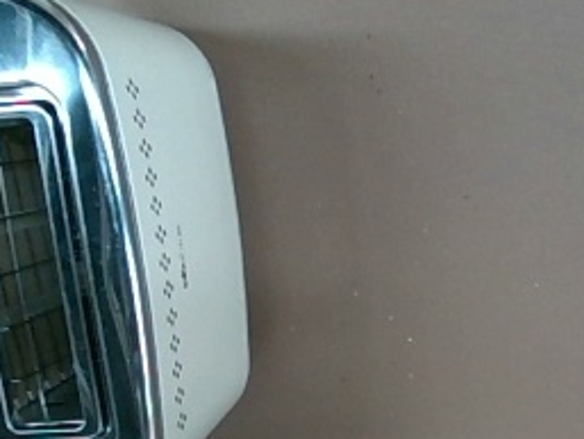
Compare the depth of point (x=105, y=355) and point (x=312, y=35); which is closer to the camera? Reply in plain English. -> Point (x=105, y=355), I think.
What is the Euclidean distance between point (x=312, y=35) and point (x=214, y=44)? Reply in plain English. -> 60 mm or so.
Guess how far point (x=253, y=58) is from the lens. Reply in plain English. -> 563 mm.
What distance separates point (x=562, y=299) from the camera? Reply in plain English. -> It's roughly 540 mm from the lens.
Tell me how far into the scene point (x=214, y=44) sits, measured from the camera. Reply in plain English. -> 568 mm, roughly.
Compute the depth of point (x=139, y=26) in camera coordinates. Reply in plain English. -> About 484 mm from the camera.
